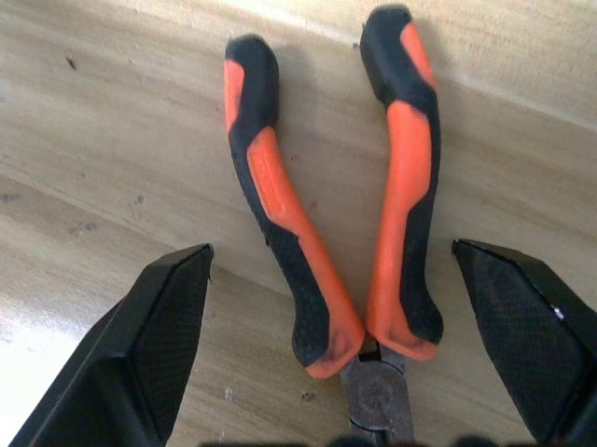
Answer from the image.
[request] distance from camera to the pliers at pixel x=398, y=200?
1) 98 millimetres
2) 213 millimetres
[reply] 1)
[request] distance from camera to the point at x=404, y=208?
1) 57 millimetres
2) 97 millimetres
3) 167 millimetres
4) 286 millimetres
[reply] 2)
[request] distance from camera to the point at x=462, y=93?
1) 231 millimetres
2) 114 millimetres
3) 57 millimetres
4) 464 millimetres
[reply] 2)
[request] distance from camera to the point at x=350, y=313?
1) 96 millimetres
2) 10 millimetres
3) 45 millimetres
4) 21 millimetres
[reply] 1)
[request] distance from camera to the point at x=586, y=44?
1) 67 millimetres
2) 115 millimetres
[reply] 2)
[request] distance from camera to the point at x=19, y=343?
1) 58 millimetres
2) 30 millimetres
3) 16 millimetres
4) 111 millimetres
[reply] 4)
